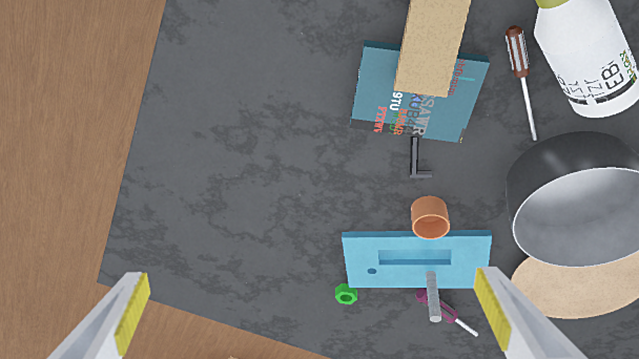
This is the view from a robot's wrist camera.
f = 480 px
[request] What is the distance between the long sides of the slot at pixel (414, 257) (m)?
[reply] about 0.03 metres
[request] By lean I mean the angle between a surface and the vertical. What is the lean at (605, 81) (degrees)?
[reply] about 88 degrees
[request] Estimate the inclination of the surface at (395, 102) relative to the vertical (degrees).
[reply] about 90 degrees
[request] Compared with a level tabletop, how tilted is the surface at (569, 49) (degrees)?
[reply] about 26 degrees
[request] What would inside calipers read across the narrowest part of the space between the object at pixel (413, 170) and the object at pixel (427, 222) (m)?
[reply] about 0.03 metres
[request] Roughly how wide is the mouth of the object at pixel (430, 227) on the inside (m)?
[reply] about 0.04 metres
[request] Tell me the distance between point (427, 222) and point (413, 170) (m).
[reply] about 0.08 metres
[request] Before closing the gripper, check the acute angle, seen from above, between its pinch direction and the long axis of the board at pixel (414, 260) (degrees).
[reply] about 7 degrees
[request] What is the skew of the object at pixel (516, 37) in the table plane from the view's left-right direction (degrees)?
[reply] about 67 degrees
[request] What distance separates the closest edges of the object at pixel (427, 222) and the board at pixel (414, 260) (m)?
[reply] about 0.02 metres
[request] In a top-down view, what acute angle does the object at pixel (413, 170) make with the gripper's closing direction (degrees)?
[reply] about 84 degrees
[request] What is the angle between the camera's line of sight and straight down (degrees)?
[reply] about 43 degrees
